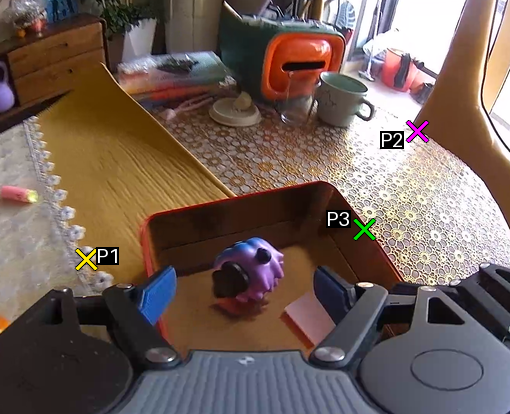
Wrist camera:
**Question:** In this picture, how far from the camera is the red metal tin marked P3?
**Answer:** 24.5 cm

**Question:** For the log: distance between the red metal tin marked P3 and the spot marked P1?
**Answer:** 26.8 cm

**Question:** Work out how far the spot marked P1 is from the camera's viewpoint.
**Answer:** 25.1 cm

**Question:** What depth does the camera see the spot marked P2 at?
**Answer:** 53.2 cm

